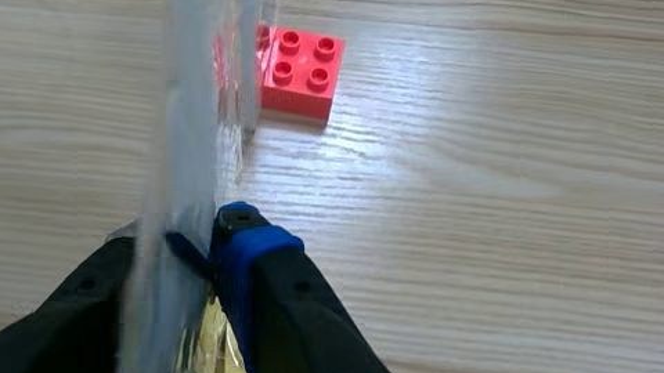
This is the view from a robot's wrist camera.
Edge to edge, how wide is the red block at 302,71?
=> 3.2 centimetres
